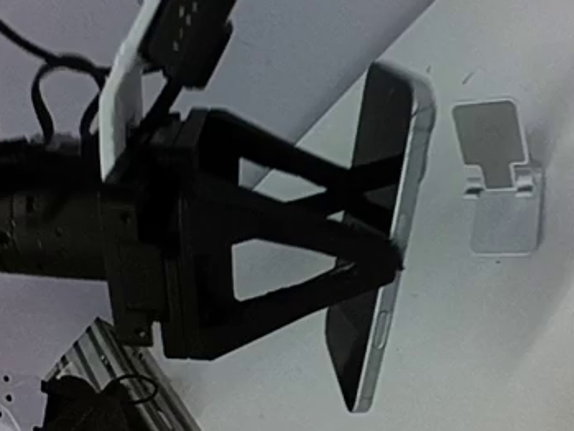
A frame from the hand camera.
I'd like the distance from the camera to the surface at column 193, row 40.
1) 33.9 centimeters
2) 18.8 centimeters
2)
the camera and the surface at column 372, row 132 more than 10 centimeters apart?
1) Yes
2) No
1)
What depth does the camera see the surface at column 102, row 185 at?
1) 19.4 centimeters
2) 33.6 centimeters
1)
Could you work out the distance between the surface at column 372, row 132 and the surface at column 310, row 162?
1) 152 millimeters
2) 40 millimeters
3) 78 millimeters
2)
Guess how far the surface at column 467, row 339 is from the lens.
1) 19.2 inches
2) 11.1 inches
1)
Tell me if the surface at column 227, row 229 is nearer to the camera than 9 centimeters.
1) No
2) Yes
1)
